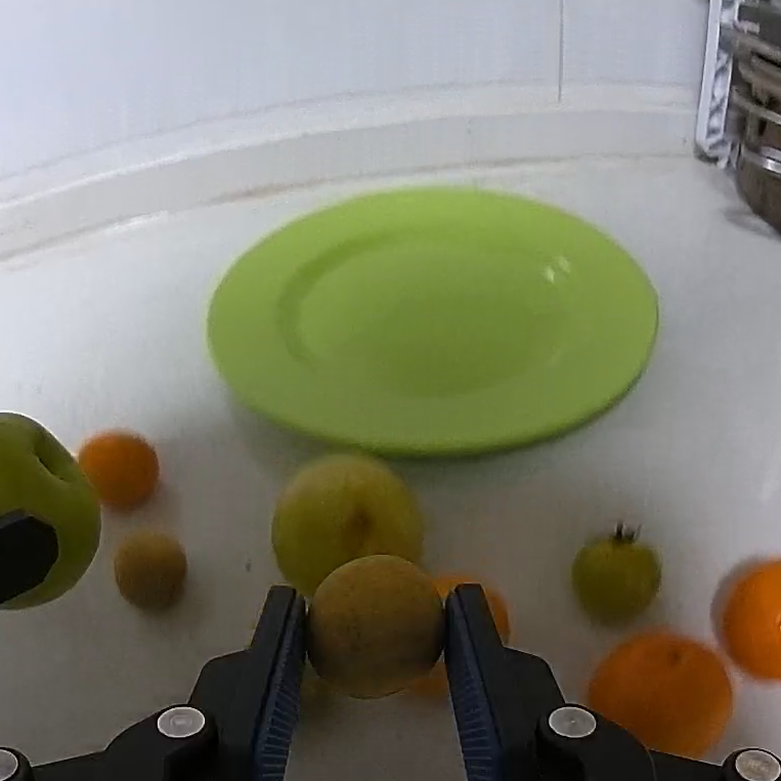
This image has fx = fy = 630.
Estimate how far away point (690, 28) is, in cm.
38.4
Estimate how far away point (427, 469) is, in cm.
24.5
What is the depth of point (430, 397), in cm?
26.3
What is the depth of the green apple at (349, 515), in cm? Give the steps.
True span ≈ 4.6 cm
Opposite edges: (271, 540), (414, 496)
Apparent span = √((414 − 271)² + (540 − 496)²) = 150 px
Distance = focal length × true span ÷ apparent span = 630 × 4.6 ÷ 150 = 19.3 cm
